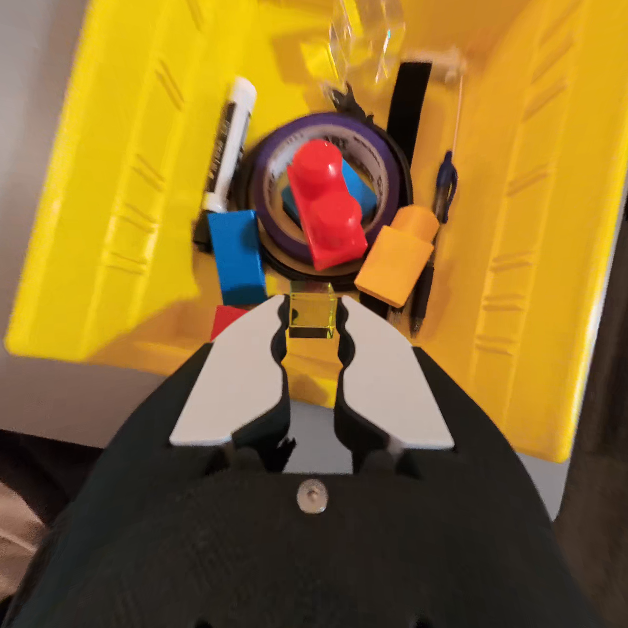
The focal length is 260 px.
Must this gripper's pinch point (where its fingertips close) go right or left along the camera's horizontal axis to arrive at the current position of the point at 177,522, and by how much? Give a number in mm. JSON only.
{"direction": "left", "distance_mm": 24}

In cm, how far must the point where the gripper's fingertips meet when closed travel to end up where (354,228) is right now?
4.4

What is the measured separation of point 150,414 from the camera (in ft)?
0.23

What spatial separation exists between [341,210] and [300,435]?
0.16 metres

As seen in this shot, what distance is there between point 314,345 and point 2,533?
0.31 metres

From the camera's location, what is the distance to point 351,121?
0.564 feet

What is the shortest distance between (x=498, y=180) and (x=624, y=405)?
1.42 meters

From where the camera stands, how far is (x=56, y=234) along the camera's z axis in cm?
9.7

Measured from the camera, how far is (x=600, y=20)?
125 mm

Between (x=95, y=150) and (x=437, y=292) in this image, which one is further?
(x=437, y=292)

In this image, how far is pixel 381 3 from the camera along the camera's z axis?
167 mm

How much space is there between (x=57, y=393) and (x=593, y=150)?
1.123ft

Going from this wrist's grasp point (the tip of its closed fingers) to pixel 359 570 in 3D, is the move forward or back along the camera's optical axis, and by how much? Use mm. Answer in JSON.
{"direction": "back", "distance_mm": 104}

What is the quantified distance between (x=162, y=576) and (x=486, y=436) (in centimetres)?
7.2

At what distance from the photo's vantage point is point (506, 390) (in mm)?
130

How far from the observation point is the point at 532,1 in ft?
0.56

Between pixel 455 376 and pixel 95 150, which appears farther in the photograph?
pixel 455 376

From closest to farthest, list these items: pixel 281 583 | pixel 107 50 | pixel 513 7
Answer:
pixel 281 583, pixel 107 50, pixel 513 7

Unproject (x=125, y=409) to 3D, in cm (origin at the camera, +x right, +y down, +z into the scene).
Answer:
(-13.8, 7.0, 19.2)

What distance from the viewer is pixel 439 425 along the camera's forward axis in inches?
2.70

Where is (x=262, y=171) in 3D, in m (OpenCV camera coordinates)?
(-0.034, -0.094, 0.175)

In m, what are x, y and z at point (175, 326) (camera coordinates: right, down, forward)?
(-0.096, 0.009, 0.183)

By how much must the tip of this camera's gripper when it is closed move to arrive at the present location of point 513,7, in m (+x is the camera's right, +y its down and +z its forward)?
(0.134, -0.200, 0.032)

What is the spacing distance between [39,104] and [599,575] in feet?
6.17

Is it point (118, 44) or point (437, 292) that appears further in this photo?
point (437, 292)

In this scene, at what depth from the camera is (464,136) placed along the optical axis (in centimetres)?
20.9

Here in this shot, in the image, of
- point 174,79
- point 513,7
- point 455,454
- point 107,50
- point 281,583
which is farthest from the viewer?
point 513,7
